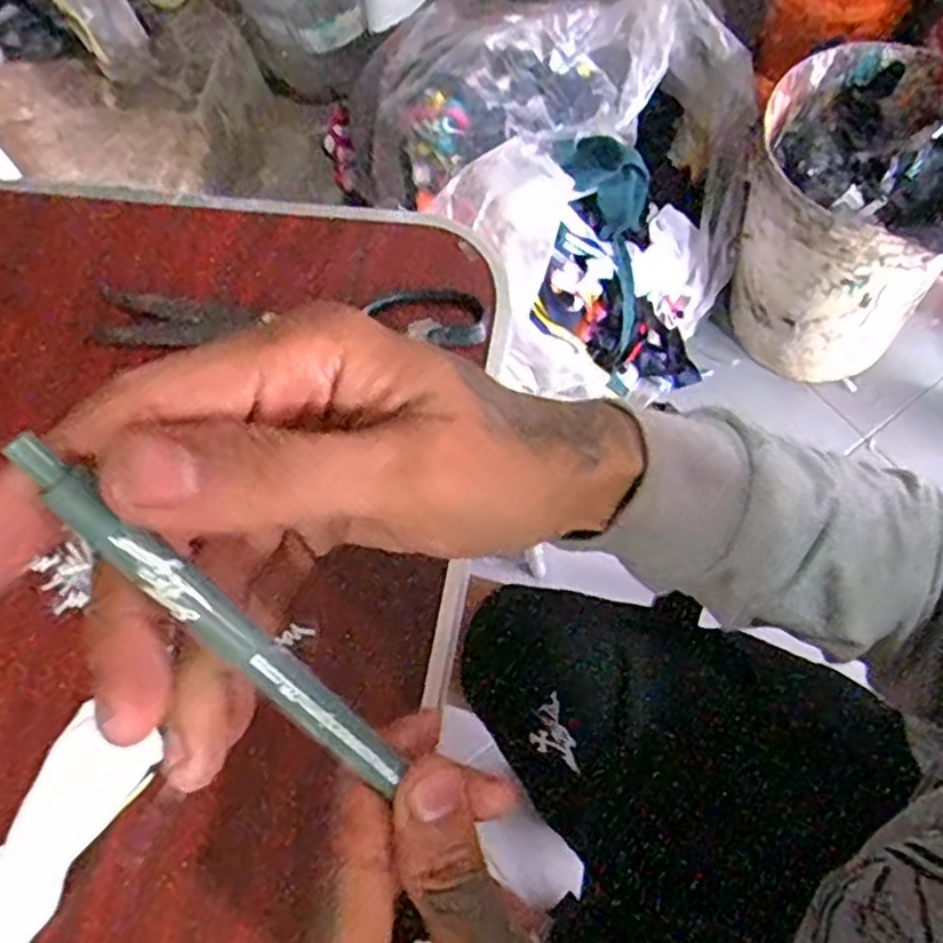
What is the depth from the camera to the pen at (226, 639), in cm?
18.0
